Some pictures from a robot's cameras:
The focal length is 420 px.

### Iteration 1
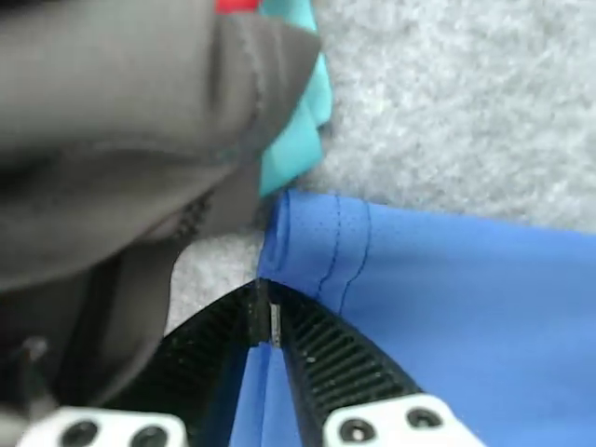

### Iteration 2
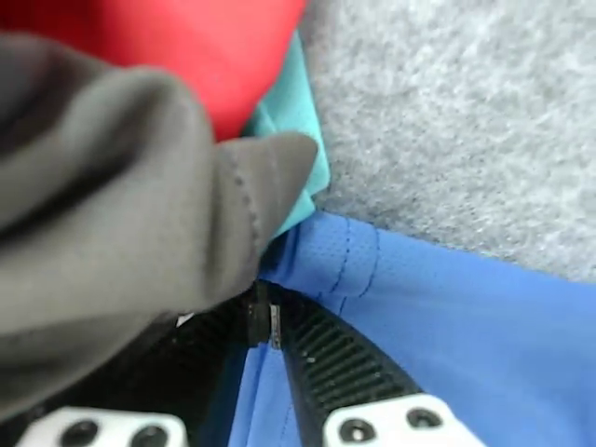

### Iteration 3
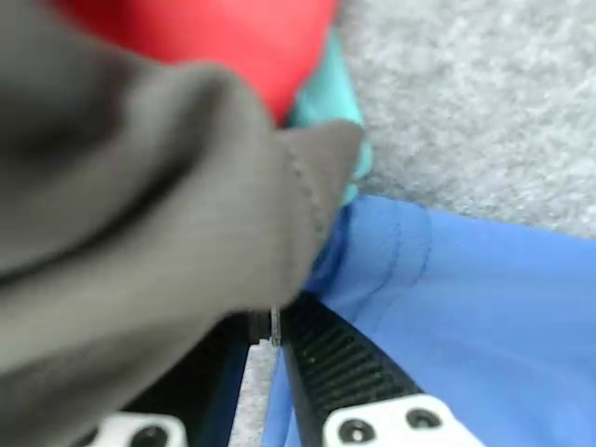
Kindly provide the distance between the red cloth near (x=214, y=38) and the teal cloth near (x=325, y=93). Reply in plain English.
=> It's about 25 millimeters.
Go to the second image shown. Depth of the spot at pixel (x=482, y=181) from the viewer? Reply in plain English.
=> About 105 millimeters from the camera.
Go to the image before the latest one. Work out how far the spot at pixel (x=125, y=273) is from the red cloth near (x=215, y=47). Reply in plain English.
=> I'd say 38 millimeters.
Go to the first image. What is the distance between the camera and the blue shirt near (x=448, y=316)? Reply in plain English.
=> Approximately 122 millimeters.
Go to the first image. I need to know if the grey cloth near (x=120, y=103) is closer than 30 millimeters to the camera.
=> no
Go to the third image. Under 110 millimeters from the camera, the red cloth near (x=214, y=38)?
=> yes
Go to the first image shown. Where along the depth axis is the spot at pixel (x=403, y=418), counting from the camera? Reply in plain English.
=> Close to 74 millimeters.
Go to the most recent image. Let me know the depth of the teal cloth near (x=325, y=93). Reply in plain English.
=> Around 82 millimeters.
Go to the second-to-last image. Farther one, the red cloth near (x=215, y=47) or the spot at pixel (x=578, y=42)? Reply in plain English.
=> I think the spot at pixel (x=578, y=42).
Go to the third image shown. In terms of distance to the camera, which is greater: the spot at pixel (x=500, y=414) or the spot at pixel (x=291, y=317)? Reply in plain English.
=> Looks like the spot at pixel (x=500, y=414).
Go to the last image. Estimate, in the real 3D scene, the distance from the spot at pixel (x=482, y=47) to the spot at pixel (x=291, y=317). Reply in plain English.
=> ~75 millimeters
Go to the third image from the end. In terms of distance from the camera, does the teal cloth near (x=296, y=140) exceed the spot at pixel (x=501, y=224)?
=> no
